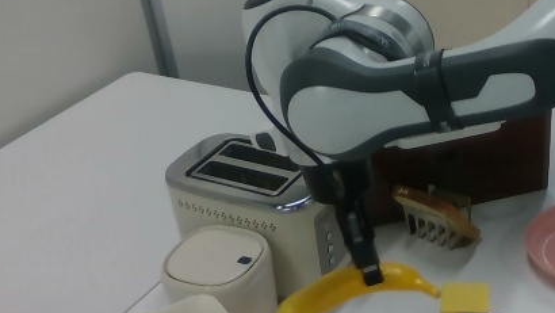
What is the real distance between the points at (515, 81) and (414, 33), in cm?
15.3
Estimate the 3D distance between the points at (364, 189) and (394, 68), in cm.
23.6
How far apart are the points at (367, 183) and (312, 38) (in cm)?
17.8
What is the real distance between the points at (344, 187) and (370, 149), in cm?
16.2
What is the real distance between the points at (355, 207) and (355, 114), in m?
0.22
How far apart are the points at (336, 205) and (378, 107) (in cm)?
22.4
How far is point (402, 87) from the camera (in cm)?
65.2
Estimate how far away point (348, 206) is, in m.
0.87
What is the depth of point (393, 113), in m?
0.67
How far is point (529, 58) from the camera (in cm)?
61.4
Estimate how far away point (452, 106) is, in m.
0.65
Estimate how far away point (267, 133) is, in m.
0.87
